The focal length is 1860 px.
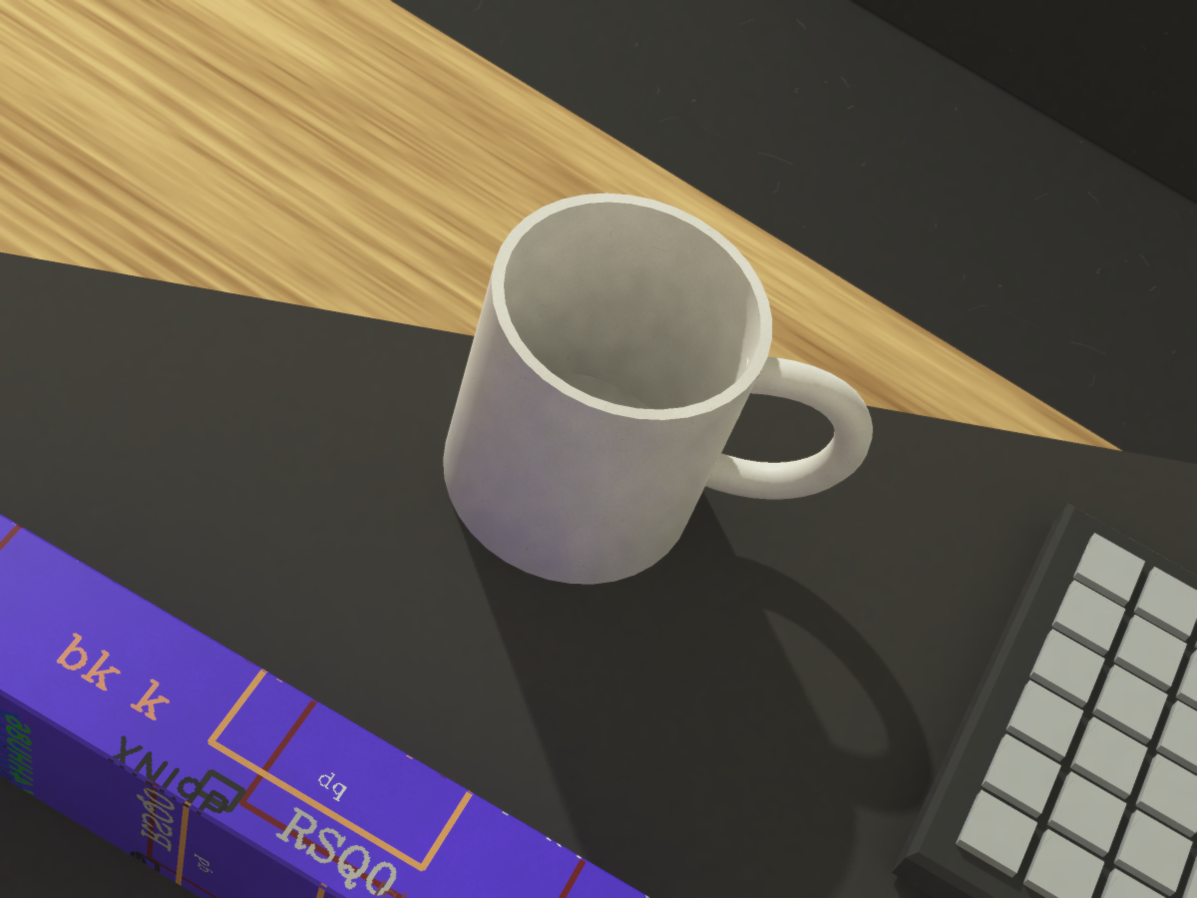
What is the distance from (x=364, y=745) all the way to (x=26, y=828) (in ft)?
0.281

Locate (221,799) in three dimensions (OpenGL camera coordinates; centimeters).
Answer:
(-8.0, -7.5, -39.6)

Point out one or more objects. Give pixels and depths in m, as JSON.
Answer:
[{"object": "mug", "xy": [633, 343], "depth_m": 0.521}]

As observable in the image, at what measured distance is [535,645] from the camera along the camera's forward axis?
1.597ft

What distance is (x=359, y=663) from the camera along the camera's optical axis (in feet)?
1.550

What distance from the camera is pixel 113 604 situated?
1.367 ft

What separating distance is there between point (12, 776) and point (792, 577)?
212mm

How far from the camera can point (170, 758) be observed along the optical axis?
399 mm

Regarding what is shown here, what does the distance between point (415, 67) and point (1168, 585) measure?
0.927 ft

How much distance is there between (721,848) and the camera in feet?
1.527

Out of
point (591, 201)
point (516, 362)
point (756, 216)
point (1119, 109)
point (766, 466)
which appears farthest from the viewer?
point (1119, 109)

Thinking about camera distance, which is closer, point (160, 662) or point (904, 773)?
point (160, 662)

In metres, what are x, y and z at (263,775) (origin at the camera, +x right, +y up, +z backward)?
(-0.072, -0.071, -0.401)

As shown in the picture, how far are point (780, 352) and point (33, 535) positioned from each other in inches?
9.34

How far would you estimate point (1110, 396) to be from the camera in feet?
5.194

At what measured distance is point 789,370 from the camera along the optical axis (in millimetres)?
469

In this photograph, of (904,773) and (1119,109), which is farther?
(1119,109)

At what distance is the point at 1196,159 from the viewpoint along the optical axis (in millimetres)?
1716
